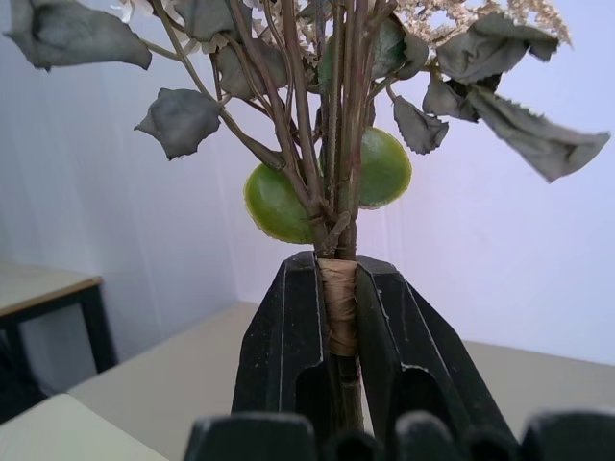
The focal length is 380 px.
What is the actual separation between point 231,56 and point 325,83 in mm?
27

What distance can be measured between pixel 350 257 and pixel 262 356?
4.3 centimetres

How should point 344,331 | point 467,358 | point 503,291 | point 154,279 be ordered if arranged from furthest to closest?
point 154,279 > point 503,291 > point 344,331 > point 467,358

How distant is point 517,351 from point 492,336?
39mm

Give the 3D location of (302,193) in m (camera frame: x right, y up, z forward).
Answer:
(0.000, 0.009, 0.098)

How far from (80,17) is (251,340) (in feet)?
0.30

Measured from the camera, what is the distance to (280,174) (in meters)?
0.10

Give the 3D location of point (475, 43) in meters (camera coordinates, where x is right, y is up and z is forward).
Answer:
(0.044, 0.048, 0.096)

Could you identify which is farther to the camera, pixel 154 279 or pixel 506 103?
pixel 154 279

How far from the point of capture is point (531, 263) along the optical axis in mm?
507

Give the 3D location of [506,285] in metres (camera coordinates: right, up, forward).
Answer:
(0.287, -0.079, 0.530)

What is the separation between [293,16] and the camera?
0.343 feet

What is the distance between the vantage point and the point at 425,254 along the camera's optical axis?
0.59 metres

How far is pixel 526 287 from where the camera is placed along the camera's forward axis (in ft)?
1.69

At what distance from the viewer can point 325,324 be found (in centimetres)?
6.8

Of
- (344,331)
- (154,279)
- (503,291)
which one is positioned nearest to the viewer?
(344,331)

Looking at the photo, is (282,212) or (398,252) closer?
(282,212)

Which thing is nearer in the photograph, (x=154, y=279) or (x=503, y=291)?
(x=503, y=291)

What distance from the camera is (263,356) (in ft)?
0.20

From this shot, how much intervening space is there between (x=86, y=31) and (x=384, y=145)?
0.08 m

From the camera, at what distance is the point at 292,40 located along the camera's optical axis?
0.10m

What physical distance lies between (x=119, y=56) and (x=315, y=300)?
0.09m

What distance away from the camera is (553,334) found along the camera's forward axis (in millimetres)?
509
